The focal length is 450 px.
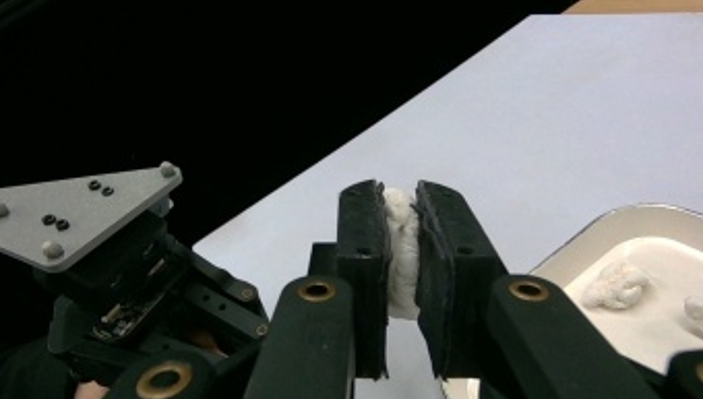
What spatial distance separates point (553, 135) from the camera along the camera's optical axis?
347mm

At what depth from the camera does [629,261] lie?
22.9 centimetres

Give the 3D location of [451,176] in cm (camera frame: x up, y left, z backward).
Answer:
(1.9, -8.4, -37.5)

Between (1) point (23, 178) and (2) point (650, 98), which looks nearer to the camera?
(2) point (650, 98)

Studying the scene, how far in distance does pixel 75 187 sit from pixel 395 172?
0.948 ft

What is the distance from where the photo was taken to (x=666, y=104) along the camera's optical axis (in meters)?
0.309

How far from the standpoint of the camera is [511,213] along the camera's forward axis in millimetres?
303

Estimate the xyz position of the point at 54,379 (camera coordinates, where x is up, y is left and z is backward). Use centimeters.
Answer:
(-9.6, 15.9, -24.3)

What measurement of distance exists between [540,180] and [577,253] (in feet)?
0.294

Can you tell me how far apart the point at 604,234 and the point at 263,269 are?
0.908ft

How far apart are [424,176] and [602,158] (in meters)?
0.142

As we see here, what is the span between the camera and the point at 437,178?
38.4cm

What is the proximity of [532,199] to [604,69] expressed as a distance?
6.63 inches

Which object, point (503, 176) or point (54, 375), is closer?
point (54, 375)

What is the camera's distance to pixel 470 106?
1.492ft

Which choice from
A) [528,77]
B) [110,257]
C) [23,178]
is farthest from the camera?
[23,178]

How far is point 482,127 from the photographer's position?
1.350 feet

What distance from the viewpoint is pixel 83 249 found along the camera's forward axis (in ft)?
0.532

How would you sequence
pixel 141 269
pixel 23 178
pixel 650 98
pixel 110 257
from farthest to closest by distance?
pixel 23 178, pixel 650 98, pixel 141 269, pixel 110 257

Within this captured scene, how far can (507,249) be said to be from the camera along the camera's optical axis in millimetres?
281

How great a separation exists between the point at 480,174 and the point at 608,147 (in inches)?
3.60

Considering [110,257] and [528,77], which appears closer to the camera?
[110,257]

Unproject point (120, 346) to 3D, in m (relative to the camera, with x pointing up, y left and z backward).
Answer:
(-0.062, 0.098, -0.192)
